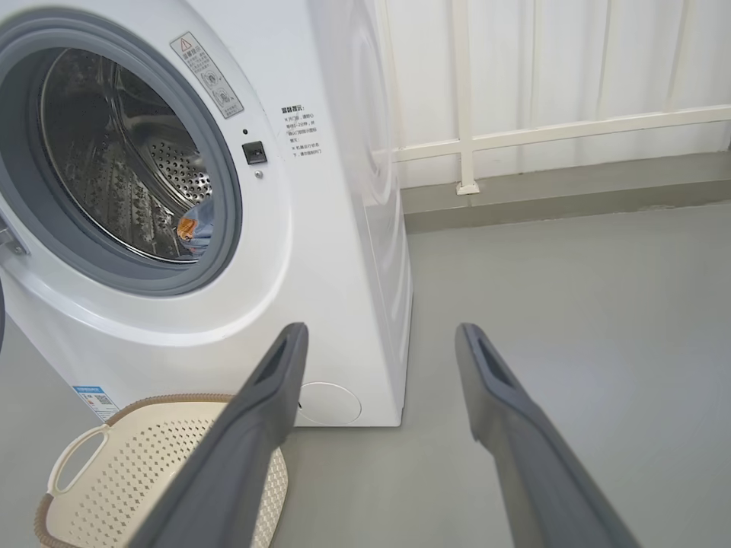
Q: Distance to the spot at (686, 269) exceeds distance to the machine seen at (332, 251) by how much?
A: 35.9 cm
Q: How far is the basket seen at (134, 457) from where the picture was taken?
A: 57.1 cm
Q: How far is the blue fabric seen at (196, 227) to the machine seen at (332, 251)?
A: 26.2 cm
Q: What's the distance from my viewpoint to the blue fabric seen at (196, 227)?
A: 56.2 cm
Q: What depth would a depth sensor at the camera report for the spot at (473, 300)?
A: 84.3 cm
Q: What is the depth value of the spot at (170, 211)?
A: 76.1 cm
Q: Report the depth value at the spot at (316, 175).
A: 37.5 cm
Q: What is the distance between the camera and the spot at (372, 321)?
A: 47.1 cm
